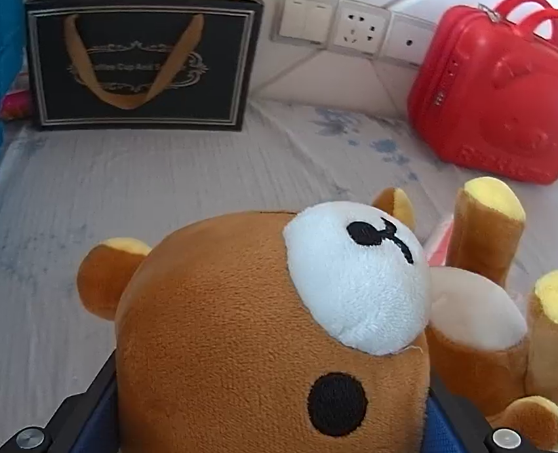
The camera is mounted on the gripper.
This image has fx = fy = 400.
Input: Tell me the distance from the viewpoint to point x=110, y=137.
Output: 0.474 m
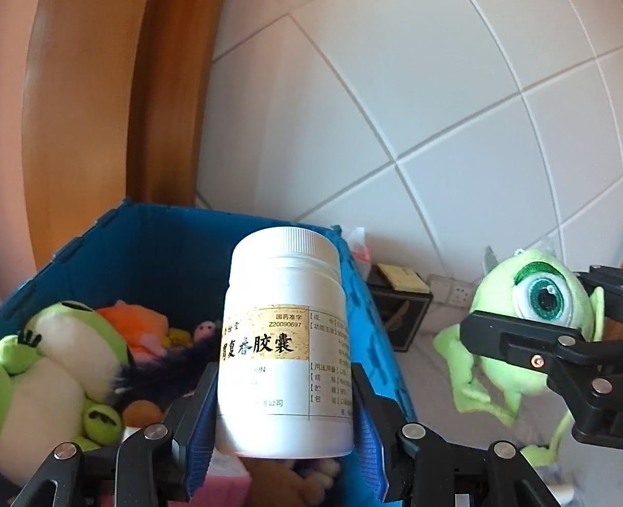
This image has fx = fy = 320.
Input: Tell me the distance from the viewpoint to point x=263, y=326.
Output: 0.091 m
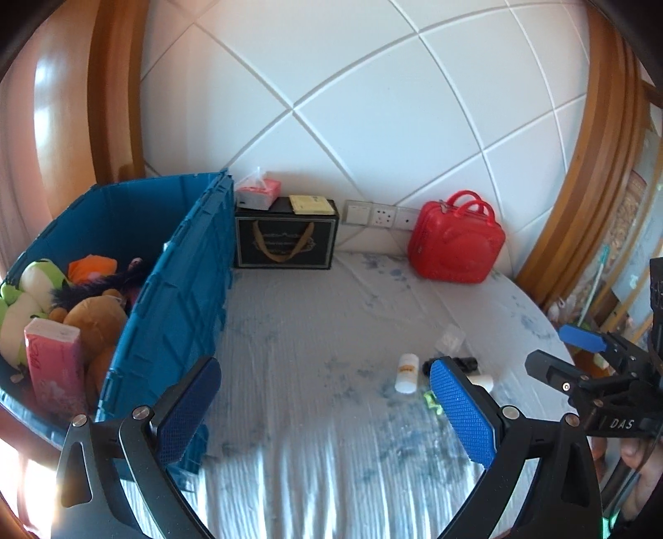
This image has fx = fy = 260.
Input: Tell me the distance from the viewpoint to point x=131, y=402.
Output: 0.141 m
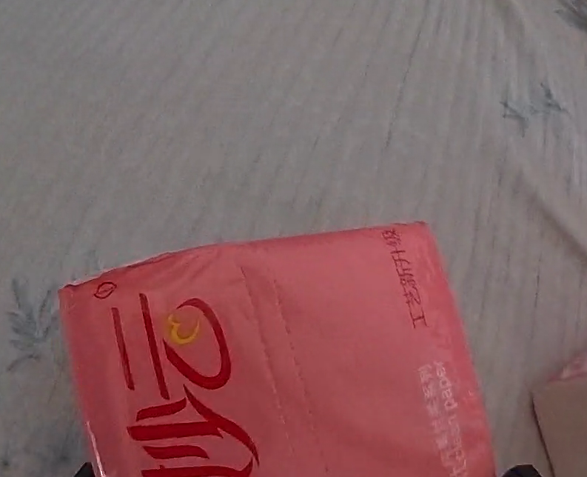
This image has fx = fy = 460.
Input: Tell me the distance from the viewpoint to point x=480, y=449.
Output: 0.084 m
